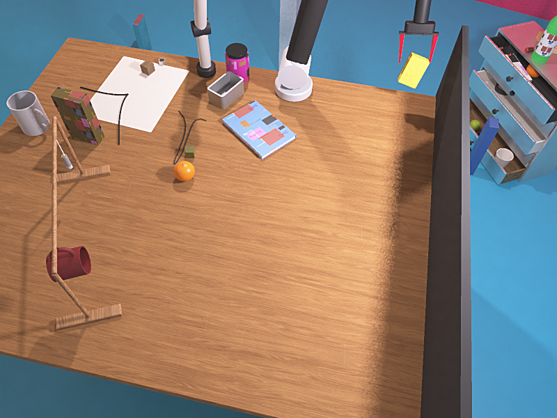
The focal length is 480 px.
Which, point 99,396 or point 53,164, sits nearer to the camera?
point 53,164

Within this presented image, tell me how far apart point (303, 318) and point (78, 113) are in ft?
2.96

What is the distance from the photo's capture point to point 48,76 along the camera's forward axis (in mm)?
1732

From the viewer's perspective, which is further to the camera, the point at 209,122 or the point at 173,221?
the point at 209,122

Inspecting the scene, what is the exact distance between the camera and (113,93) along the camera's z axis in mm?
1680

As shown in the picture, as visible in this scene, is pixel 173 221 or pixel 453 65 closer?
pixel 173 221

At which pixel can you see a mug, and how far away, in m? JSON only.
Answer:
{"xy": [70, 262], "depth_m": 1.104}

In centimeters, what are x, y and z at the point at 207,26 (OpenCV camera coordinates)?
(-23.6, -60.4, 158.5)

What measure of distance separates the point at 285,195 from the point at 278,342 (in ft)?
1.49

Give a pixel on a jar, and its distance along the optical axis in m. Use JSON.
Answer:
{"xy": [237, 60], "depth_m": 1.638}

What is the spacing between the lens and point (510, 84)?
91.49 inches

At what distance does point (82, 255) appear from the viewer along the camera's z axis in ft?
3.83

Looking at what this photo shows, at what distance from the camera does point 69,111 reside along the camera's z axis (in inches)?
57.03

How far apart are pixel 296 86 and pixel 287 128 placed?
16.0cm

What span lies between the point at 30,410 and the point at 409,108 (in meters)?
1.84

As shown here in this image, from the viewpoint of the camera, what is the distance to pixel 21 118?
150.2 centimetres

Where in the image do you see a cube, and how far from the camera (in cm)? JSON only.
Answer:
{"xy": [147, 67], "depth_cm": 171.7}

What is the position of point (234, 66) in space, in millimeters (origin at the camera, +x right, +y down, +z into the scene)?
(-150, -491, 1656)

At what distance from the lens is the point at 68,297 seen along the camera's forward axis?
1.25 meters

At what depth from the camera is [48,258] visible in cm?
111.2
